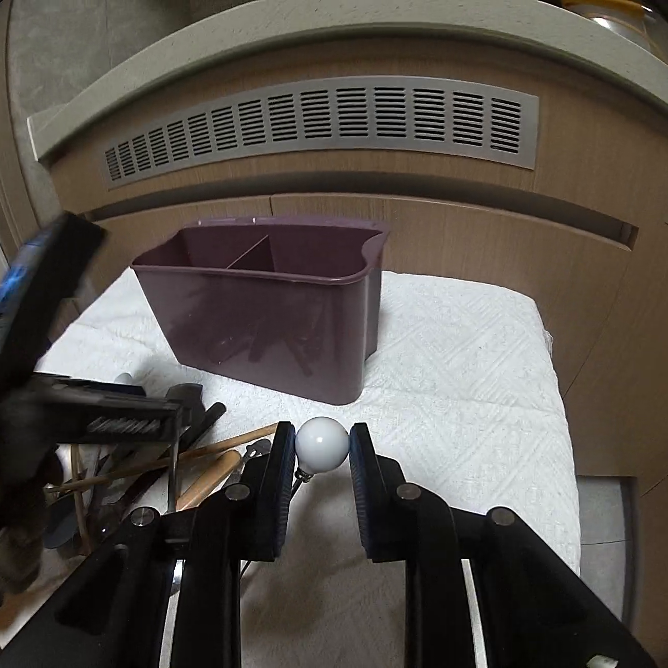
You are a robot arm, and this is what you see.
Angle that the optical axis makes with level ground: 41°
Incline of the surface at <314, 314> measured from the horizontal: 89°
